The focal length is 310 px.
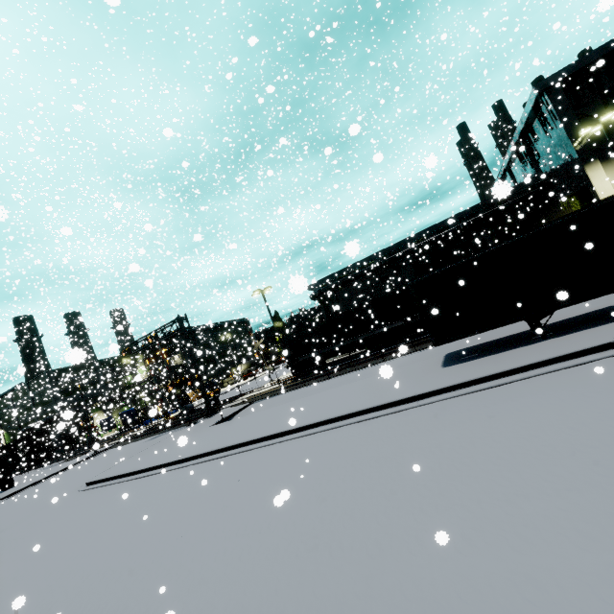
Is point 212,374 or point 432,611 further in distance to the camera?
point 212,374

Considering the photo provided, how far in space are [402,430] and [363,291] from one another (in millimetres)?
36122

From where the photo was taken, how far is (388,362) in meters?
19.5

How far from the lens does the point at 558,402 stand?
6.68 meters

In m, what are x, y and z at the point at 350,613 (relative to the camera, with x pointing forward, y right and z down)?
(3.66, 0.52, 3.65)

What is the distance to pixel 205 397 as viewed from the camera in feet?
83.9

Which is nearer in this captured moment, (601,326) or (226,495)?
(226,495)

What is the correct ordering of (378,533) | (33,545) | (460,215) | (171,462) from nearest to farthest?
(378,533), (33,545), (171,462), (460,215)

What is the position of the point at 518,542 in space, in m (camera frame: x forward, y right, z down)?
(3.74, 2.58, 2.87)

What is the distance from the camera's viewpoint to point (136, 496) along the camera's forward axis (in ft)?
39.1

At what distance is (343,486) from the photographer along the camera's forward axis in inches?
261

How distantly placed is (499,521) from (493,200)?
39464 millimetres

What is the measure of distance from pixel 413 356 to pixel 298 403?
23.8 feet

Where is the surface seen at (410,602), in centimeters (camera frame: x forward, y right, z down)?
(352, 118, 338)

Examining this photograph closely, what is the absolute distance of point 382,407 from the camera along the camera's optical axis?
10539 millimetres

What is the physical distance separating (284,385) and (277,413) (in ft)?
35.5

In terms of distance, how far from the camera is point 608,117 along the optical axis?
20922 millimetres

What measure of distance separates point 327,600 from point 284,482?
4.23 meters

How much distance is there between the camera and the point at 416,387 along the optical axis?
36.1 ft

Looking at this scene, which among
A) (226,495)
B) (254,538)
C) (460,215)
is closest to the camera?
(254,538)

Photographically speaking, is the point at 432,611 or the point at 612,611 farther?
the point at 432,611

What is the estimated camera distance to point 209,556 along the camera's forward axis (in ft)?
19.6

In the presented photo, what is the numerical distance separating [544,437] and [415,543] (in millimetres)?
3225
